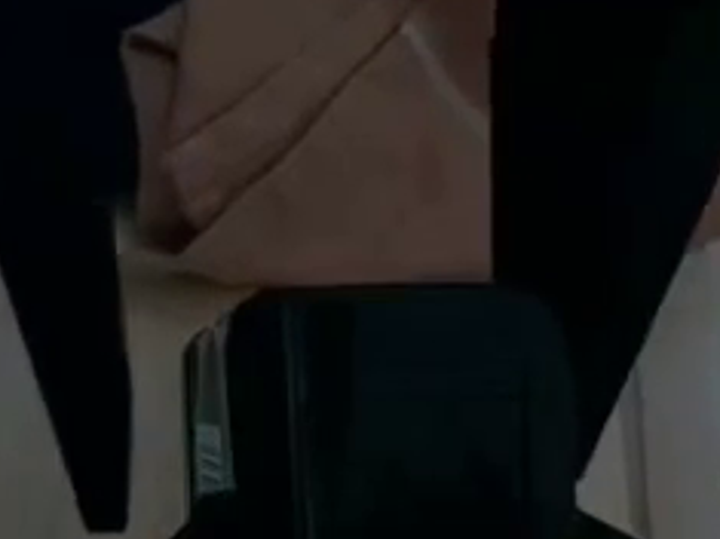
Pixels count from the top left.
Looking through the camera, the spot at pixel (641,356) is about 0.41m away.
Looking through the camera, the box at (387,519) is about 0.08m away.
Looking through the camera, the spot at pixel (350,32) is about 0.36m away.
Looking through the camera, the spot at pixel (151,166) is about 0.33m away.
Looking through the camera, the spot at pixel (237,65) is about 0.34m away.
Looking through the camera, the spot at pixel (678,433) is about 0.40m away.
